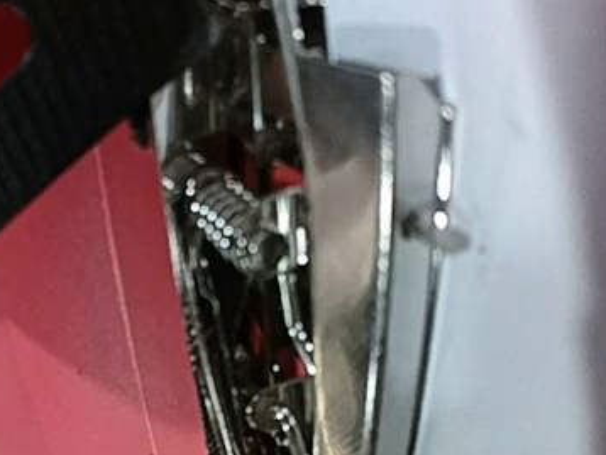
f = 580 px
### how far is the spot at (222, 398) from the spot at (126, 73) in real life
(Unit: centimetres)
4.9 cm or so.

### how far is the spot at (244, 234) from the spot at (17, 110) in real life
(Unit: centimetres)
2.7 cm or so.

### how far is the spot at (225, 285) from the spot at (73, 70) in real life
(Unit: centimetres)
3.5 cm or so.

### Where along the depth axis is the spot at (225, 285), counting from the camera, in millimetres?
I'd say 70 mm.

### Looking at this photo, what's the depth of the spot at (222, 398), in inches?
It's roughly 3.0 in from the lens.

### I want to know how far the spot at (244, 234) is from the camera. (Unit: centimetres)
That's 6.1 cm.

